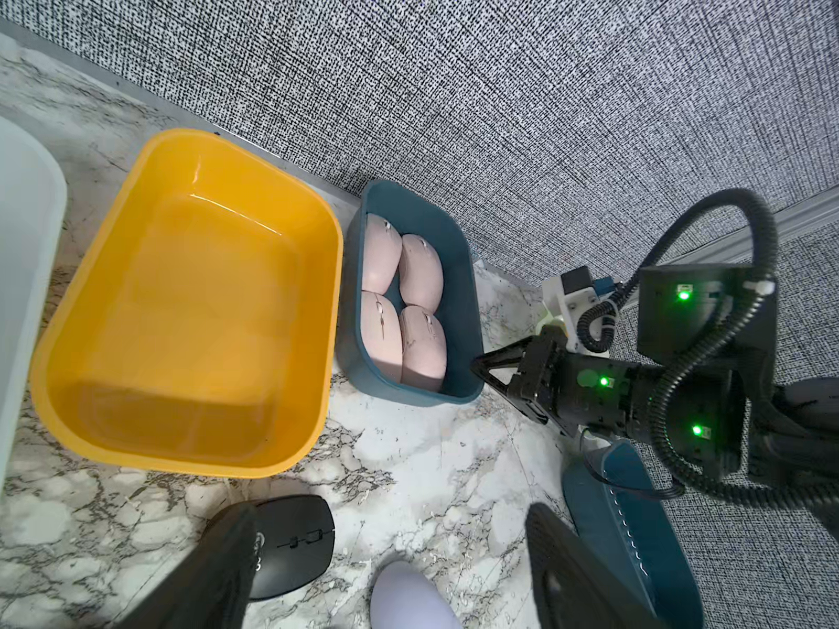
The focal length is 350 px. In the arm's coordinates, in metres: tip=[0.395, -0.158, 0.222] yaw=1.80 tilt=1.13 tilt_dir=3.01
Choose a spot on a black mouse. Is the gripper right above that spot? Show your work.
Black mouse: at (293, 539)
Where the gripper would land: (200, 533)
Error right in the image ≈ 0.056 m
Error up in the image ≈ -0.004 m
Image right, in the arm's axes = (cos(yaw), sin(yaw)) = (cos(1.80), sin(1.80)) = (-0.227, 0.974)
Image up, in the arm's axes = (-sin(yaw), cos(yaw)) = (-0.974, -0.227)
Move = error right × image right + error up × image up = 0.056 × (-0.227, 0.974) + (-0.004) × (-0.974, -0.227) = (-0.009, 0.055) m
Target = tip + move = (0.395, -0.158) + (-0.009, 0.055) = (0.386, -0.103) m
Length of the move = √((-0.009)² + 0.055²) = 0.056 m
Lined up (within 0.02 m)? 0.056 ≥ 0.02, so no
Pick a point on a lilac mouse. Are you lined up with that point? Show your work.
Lilac mouse: at (409, 596)
Where the gripper would land: (200, 533)
Error right in the image ≈ 0.159 m
Error up in the image ≈ -0.039 m
Image right, in the arm's axes = (cos(yaw), sin(yaw)) = (cos(1.80), sin(1.80)) = (-0.227, 0.974)
Image up, in the arm's axes = (-sin(yaw), cos(yaw)) = (-0.974, -0.227)
Move = error right × image right + error up × image up = 0.159 × (-0.227, 0.974) + (-0.039) × (-0.974, -0.227) = (0.002, 0.164) m
Target = tip + move = (0.395, -0.158) + (0.002, 0.164) = (0.397, 0.006) m
Length of the move = √(0.002² + 0.164²) = 0.164 m
Lined up (within 0.02 m)? 0.164 ≥ 0.02, so no
